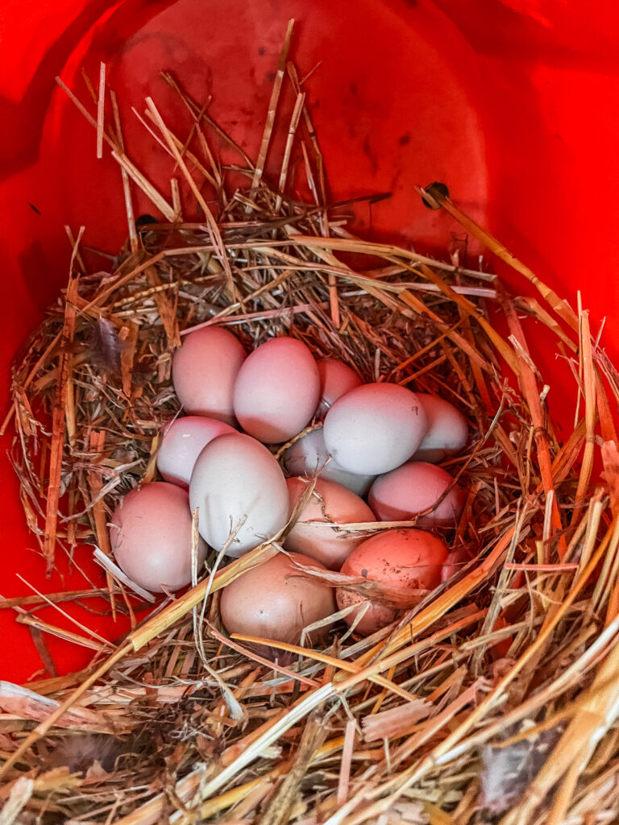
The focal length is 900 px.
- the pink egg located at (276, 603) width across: 4.7 cm.
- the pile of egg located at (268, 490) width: 16.8 cm.
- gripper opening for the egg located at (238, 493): 4.7 cm.
